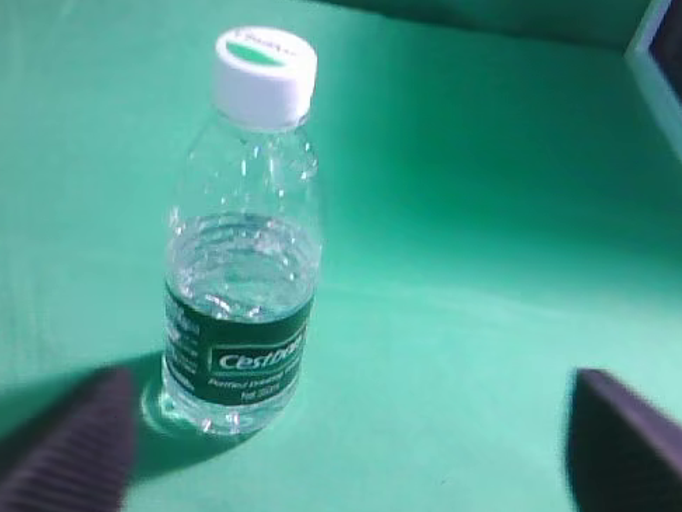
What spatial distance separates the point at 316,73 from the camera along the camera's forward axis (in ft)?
1.89

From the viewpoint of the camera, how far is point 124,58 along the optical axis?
54.4cm

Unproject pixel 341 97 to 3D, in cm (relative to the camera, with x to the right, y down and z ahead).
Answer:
(0.1, -12.8, 55.5)

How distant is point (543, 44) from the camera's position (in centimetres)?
69.2

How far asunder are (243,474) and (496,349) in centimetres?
15.5

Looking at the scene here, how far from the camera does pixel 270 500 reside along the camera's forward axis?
0.08m

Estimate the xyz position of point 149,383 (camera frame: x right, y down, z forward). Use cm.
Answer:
(-9.1, 6.0, 32.9)

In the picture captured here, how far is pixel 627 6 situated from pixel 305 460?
696 millimetres

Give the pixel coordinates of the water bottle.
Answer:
(240, 240)

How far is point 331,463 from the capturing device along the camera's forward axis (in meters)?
0.09

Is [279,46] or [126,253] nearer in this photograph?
[279,46]

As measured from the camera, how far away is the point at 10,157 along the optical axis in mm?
434

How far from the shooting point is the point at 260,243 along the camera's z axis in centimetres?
24.8

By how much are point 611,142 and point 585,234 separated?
0.14 metres

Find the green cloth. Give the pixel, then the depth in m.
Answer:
(496, 277), 0.425 m

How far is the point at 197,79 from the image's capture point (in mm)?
539

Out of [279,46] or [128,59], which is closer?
[279,46]

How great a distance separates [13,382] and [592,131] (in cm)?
47.4
